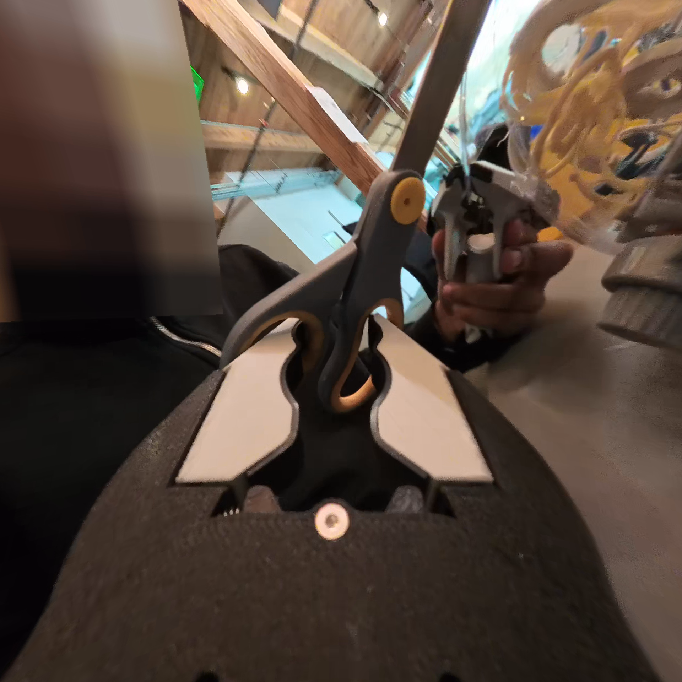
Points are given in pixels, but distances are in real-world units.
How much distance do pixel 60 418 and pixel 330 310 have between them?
234 millimetres

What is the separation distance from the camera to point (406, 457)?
6.8cm

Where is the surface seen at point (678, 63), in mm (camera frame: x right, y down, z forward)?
(94, -77, 80)

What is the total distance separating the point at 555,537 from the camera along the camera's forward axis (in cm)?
5.4

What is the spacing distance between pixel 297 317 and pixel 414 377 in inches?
1.91

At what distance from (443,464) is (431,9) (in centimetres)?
690.4

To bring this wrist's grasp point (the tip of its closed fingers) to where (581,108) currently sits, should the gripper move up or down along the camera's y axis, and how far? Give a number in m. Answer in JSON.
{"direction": "up", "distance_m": 0.067}

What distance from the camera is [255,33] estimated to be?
5.438ft

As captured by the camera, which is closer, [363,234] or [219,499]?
[219,499]

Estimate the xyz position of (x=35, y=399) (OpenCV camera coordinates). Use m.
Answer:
(-0.226, 0.044, 0.212)

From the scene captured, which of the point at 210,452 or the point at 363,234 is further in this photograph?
the point at 363,234

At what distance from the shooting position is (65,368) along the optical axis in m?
0.23

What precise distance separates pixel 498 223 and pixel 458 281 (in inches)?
2.94

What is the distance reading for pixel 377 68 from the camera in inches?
195.94

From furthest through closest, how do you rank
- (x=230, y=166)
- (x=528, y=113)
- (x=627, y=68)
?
1. (x=230, y=166)
2. (x=528, y=113)
3. (x=627, y=68)

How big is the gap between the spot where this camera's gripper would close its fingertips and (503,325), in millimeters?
152

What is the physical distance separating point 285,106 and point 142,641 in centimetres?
229.4

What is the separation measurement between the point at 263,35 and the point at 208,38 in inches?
58.69

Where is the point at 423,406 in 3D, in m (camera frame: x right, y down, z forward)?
(0.023, 0.019, 0.081)

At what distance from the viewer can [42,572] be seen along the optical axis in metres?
0.17

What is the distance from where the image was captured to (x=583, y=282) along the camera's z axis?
0.24m

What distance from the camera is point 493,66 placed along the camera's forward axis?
4474 mm

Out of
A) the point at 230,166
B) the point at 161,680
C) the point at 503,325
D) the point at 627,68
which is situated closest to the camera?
the point at 161,680

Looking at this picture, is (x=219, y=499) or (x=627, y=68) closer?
(x=219, y=499)

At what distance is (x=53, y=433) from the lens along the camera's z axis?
20.4 centimetres

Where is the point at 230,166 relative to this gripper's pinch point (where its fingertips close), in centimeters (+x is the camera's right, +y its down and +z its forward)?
(-159.4, -249.5, 396.9)

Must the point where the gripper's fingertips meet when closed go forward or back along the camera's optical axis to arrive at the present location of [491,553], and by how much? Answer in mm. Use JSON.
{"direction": "back", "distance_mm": 104}
